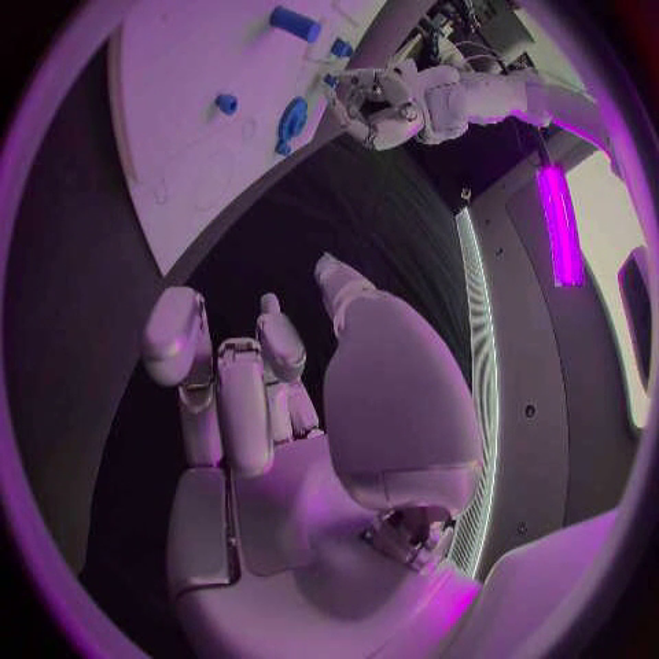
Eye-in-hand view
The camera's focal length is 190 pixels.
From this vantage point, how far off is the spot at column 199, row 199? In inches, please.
6.3
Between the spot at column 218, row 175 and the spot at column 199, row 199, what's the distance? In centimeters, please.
3.3
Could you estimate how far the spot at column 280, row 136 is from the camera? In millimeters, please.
220
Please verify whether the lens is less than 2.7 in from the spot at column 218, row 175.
No.
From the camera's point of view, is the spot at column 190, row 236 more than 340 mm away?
No.
